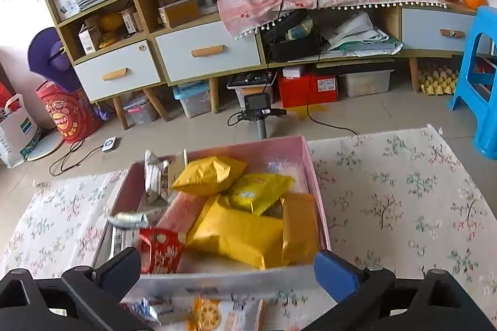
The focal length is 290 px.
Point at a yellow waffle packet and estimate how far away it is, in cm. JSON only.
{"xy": [209, 176], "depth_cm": 31.7}
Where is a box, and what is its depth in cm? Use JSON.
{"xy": [183, 11], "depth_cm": 93.1}
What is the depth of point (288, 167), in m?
0.373
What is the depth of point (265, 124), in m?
0.981
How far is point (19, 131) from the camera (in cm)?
138.1
